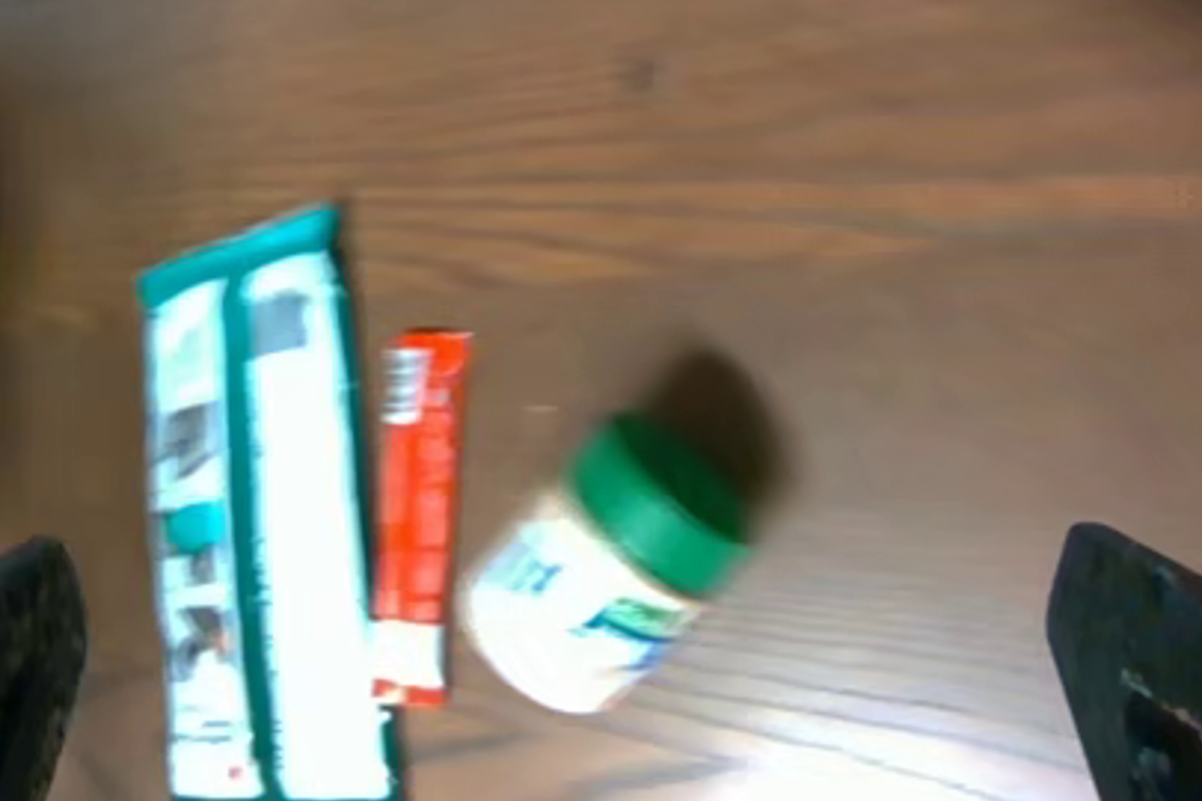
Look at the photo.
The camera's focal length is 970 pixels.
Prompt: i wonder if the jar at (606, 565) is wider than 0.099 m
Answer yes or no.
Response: No

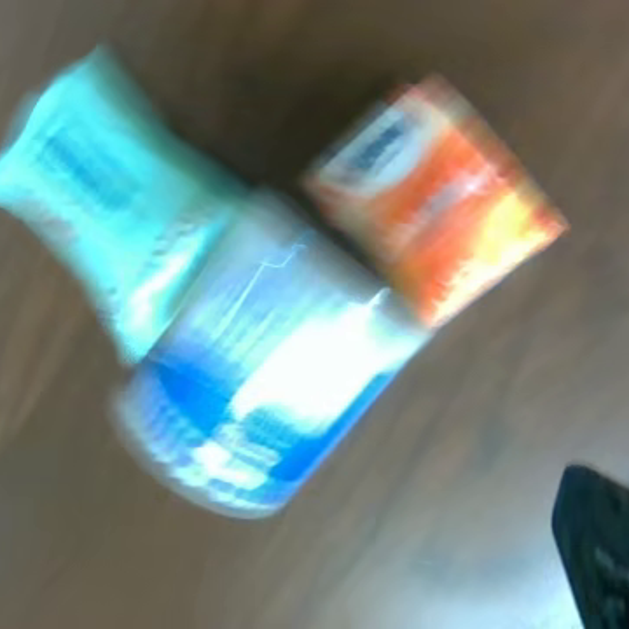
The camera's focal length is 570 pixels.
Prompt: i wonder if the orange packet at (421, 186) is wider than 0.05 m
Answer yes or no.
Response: Yes

